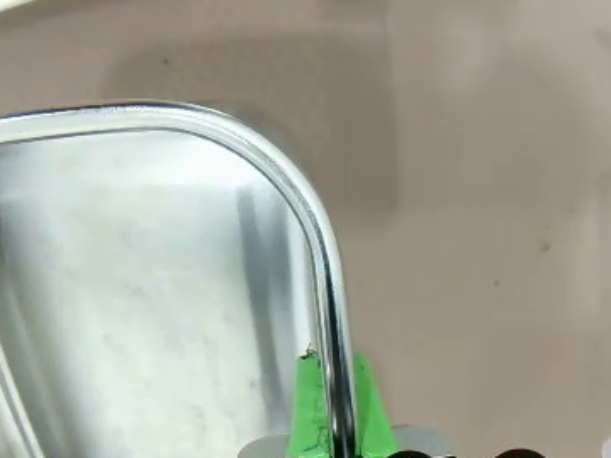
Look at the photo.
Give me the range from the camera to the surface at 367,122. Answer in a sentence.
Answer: The distance between the lens and the surface at 367,122 is 27.1 cm.
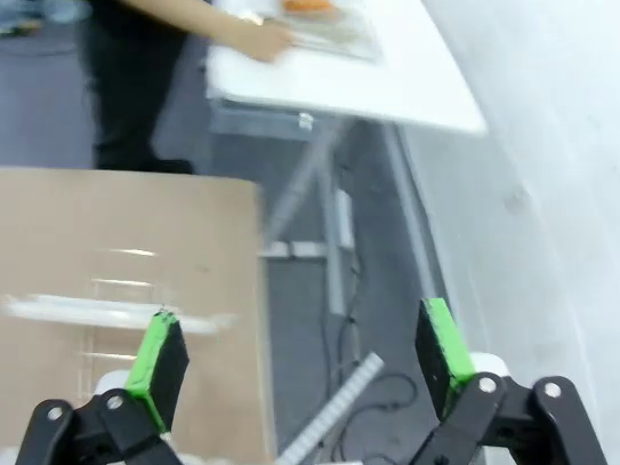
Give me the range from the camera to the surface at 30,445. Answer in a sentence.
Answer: The distance between the lens and the surface at 30,445 is 6.9 cm.
